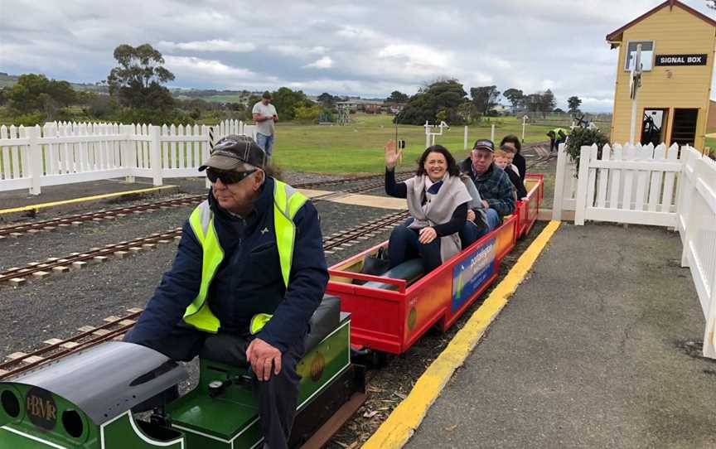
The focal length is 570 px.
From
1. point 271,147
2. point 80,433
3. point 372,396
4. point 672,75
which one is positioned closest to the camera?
point 80,433

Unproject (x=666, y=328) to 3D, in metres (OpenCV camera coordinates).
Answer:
(2.63, 0.88, 4.88)

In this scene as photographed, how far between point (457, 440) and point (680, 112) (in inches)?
860

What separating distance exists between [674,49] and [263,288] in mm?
22311

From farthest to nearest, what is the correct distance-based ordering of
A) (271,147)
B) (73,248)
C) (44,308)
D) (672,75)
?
(672,75) → (271,147) → (73,248) → (44,308)

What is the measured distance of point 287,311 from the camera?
2574 millimetres

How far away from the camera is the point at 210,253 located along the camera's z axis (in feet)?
8.95

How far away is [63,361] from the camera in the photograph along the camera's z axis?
82.4 inches

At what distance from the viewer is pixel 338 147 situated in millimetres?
29578

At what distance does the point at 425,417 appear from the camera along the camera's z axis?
11.4 ft

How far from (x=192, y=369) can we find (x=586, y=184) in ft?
22.8

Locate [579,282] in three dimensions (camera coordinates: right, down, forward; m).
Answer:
(2.38, 0.62, 6.16)

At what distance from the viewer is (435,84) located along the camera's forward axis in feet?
121

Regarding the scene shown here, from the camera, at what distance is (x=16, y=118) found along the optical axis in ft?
121

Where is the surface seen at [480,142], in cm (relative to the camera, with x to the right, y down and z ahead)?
(148, -100, 694)

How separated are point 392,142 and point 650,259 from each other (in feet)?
12.7

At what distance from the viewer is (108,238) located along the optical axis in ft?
27.2

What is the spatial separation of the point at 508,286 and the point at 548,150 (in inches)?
1083

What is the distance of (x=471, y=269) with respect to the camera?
5.37 m

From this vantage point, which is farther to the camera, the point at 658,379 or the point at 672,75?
the point at 672,75

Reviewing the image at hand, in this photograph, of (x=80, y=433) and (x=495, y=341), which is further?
(x=495, y=341)

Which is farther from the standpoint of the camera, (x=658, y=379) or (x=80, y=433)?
(x=658, y=379)

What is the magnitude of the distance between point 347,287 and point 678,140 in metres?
21.1
